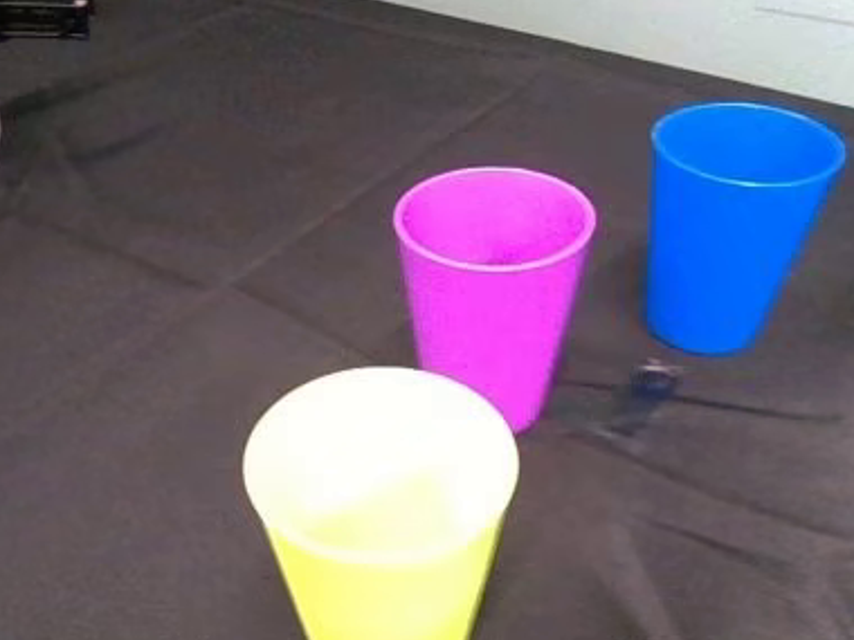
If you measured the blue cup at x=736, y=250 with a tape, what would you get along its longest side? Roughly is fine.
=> I'd say 94 mm.
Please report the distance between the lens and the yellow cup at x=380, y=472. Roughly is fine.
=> About 234 mm.
